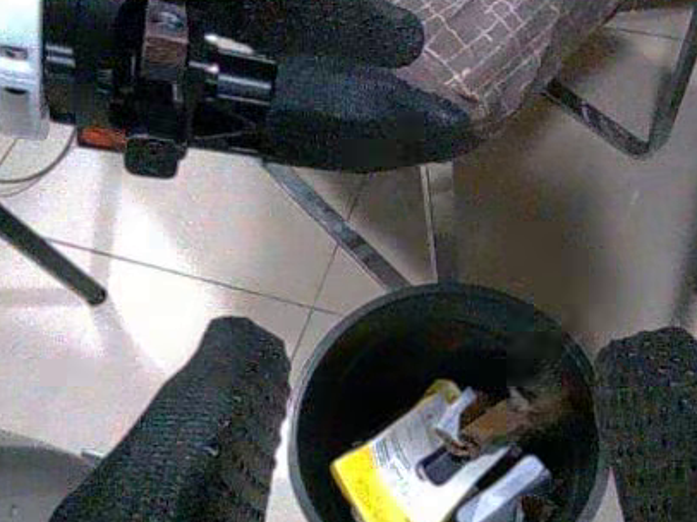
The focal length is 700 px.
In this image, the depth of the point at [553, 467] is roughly 60.3 cm.
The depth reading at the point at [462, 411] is 62.5 cm.
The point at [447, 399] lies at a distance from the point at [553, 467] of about 11.3 cm.
